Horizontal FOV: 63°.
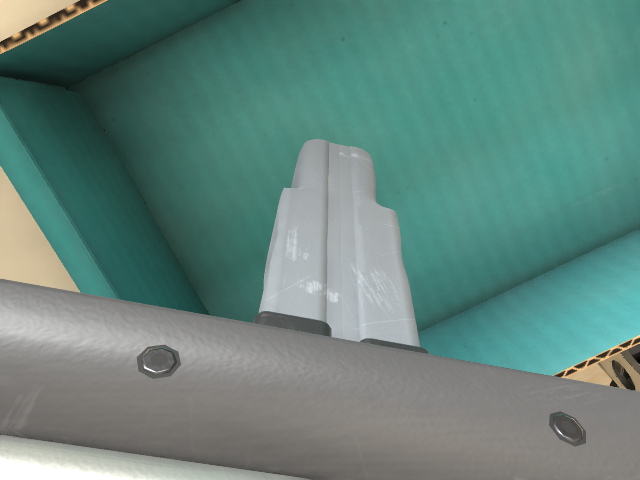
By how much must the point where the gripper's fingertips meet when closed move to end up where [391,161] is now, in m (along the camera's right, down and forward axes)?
(0.025, -0.012, 0.056)

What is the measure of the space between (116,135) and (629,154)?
0.20m

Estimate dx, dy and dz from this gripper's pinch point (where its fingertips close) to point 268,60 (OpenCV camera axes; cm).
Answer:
(-2.3, -4.8, 4.4)

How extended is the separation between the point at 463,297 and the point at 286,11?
0.14 m

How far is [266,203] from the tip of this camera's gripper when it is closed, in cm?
6.2

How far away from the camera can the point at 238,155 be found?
20.3 cm

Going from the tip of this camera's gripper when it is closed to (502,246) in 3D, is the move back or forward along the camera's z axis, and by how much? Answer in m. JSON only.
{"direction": "forward", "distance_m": 0.067}

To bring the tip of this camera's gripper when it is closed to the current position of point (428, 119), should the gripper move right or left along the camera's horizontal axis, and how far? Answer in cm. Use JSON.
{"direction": "right", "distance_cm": 4.0}

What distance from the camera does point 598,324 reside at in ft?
0.58

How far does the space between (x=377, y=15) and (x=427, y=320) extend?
12.5 centimetres

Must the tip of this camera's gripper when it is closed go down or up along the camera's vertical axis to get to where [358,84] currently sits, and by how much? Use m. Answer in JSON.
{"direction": "up", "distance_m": 0.040}

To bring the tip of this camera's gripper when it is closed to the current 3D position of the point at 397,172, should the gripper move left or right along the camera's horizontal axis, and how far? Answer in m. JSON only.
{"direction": "right", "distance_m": 0.028}

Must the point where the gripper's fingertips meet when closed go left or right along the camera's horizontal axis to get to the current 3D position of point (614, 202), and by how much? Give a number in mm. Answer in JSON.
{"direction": "right", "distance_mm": 120}

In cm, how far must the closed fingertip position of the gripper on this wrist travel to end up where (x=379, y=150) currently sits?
6.1

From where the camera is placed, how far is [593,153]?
212 millimetres

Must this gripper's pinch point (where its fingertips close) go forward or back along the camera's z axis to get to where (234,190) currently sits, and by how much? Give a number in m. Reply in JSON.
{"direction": "forward", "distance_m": 0.054}

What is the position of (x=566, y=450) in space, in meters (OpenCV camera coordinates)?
(0.029, 0.025, 0.062)

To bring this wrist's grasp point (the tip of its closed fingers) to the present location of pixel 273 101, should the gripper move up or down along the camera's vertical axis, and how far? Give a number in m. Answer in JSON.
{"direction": "up", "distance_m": 0.034}

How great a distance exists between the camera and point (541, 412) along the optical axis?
0.217 feet

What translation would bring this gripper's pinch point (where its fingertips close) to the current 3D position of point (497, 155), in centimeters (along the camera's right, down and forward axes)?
(6.8, -1.5, 5.8)
